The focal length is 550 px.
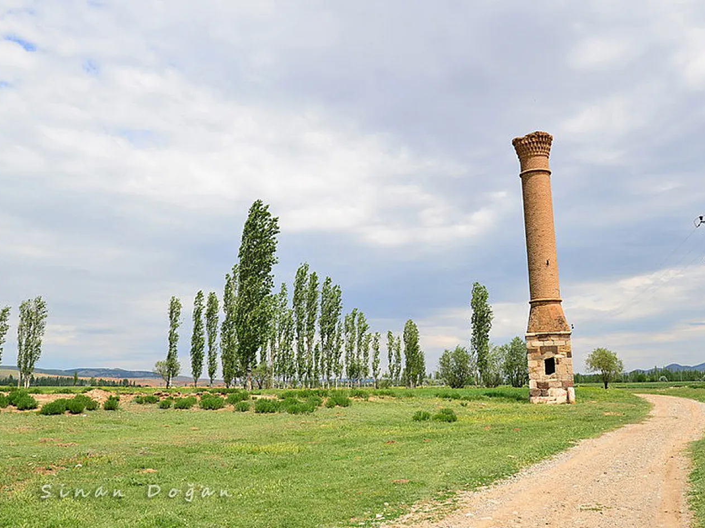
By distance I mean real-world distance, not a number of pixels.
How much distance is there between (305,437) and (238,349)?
26.5m

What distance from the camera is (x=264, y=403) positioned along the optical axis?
29.7 metres

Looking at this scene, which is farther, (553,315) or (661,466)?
(553,315)

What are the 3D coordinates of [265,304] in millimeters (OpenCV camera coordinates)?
(-7690, 3598, 48106)

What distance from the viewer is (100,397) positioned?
30.8 metres

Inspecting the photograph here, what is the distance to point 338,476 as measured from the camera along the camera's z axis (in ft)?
41.8

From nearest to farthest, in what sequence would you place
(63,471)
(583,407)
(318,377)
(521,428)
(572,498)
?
(572,498), (63,471), (521,428), (583,407), (318,377)

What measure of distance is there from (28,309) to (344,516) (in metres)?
79.7

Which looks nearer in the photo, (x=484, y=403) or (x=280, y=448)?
(x=280, y=448)

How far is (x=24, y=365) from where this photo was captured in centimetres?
7346

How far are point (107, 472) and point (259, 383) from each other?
54957 mm

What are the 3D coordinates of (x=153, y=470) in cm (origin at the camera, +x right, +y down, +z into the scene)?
(-491, 510, 1335)

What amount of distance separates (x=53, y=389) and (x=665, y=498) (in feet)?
123

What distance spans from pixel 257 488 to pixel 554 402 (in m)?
30.9

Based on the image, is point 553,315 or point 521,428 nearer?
point 521,428

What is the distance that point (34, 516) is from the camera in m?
8.94

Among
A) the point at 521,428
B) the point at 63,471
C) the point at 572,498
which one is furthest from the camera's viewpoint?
the point at 521,428

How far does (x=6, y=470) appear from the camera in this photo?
489 inches

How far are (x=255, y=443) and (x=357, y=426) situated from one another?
6.71 m

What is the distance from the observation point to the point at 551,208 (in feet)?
132

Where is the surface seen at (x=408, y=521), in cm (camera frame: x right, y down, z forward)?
(89, 414, 898)

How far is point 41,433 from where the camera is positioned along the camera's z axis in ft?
62.9

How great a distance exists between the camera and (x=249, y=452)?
16.4m
